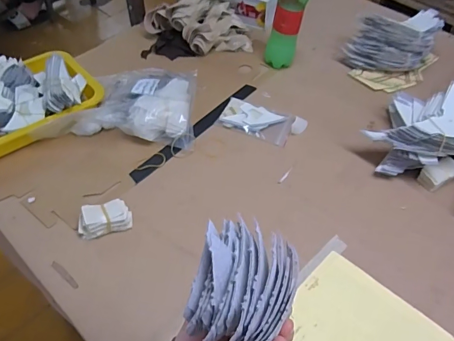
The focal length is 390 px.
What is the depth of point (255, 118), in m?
0.691
